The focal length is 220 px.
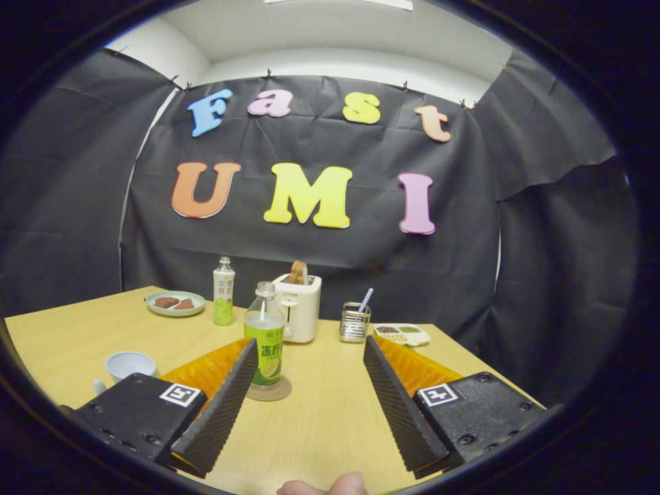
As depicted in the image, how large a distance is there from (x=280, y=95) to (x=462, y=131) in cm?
92.8

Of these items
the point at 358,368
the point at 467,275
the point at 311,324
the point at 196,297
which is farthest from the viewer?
the point at 467,275

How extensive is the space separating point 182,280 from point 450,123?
4.988 feet

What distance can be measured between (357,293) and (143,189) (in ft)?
3.688

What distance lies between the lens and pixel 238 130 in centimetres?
80.2

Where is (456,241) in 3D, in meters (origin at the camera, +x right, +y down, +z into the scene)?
(0.517, -0.030, 0.800)

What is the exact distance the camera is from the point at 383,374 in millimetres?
98

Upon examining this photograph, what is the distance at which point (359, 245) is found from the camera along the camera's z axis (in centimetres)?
79.9

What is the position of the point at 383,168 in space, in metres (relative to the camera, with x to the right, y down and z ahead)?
(0.222, -0.367, 0.825)

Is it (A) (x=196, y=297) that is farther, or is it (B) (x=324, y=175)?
(B) (x=324, y=175)

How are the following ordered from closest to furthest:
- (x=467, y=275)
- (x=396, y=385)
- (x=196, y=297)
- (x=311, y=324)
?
(x=396, y=385), (x=311, y=324), (x=196, y=297), (x=467, y=275)

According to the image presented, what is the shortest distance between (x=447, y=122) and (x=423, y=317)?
107.3 centimetres

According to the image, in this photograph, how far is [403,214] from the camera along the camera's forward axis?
0.804 meters

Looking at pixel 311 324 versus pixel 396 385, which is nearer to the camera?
pixel 396 385

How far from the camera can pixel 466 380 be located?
0.066 m

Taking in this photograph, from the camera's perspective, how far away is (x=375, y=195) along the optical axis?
32.26 inches

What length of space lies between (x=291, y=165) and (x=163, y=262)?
28.36 inches

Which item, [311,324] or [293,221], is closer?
[311,324]

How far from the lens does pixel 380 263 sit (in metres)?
0.798

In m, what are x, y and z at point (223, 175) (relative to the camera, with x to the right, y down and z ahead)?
(-0.434, -0.344, 0.791)

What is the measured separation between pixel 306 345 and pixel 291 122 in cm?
97.8

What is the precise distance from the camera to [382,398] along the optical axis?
0.090m

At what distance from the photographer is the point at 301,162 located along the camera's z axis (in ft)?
2.687
